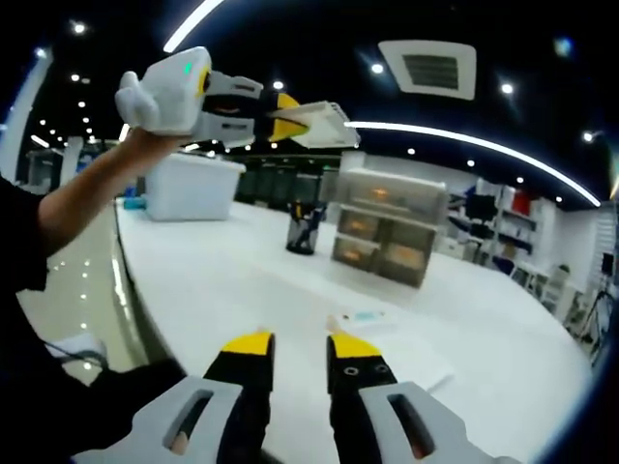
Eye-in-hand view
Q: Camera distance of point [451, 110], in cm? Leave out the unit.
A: 206.6
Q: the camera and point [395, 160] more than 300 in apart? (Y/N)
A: N
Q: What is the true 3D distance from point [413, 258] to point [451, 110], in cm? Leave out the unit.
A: 332.4
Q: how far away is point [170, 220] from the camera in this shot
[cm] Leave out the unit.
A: 63.2
